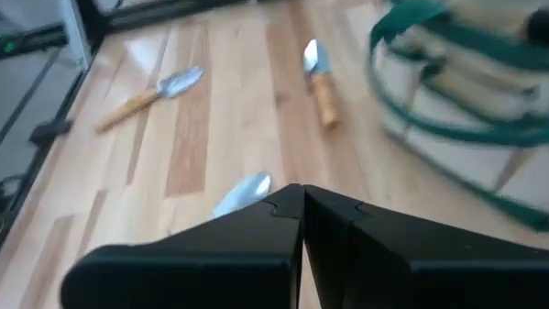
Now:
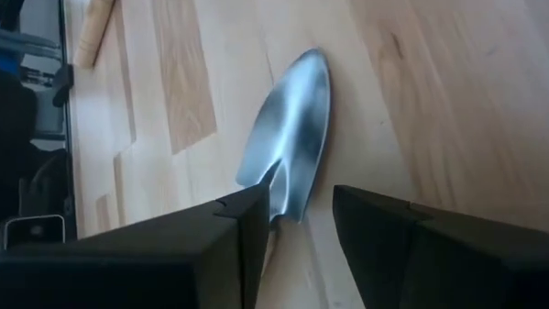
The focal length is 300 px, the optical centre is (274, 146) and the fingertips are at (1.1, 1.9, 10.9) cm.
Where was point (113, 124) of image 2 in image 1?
[108, 170]
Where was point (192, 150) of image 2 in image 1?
[182, 200]
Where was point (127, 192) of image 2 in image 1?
[104, 221]
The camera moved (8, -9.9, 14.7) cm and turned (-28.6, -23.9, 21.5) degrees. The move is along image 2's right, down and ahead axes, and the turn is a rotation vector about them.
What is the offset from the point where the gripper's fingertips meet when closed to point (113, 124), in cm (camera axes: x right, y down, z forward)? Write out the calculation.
In image 1: (108, 170)
Lens distortion: small
Corrected for the turn = (108, 170) rotated by (28.6, 23.9, -21.5) degrees = (234, 55)
Shift in x = 234 - 113 = 121 px
Pixels from centre = 234 - 274 = -40 px
Depth = (focal length · move right - pixels from centre · move ahead) / shift = (300 · 8 - (-40) · 14.7) / 121 = (2400 - (-588)) / 121 = 2988 / 121 = 24.7 cm
Right of the camera = (x - centre x) · depth / focal length = (113 - 274) · 24.7 / 300 = -13.3 cm
Down from the camera = (y - centre y) · depth / focal length = (124 - 146) · 24.7 / 300 = -1.8 cm
Offset = (right, down, depth) - fingertips = (-13.3, -1.8, 24.7) - (1.1, 1.9, 10.9) = (-14.4, -3.7, 13.8) cm
Between the fingers? no
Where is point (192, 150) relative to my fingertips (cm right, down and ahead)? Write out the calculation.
In image 1: (182, 200)
Lens distortion: small
Corrected for the turn = (182, 200) rotated by (28.6, 23.9, -21.5) degrees = (306, 55)
Shift in x = 306 - 192 = 114 px
Pixels from centre = 306 - 274 = 32 px
Depth = (focal length · move right - pixels from centre · move ahead) / shift = (300 · 8 - 32 · 14.7) / 114 = (2400 - 470.4) / 114 = 1929.6 / 114 = 16.9 cm
Right of the camera = (x - centre x) · depth / focal length = (192 - 274) · 16.9 / 300 = -4.6 cm
Down from the camera = (y - centre y) · depth / focal length = (150 - 146) · 16.9 / 300 = 0.2 cm
Offset = (right, down, depth) - fingertips = (-4.6, 0.2, 16.9) - (1.1, 1.9, 10.9) = (-5.7, -1.7, 6.0) cm
Between the fingers? no
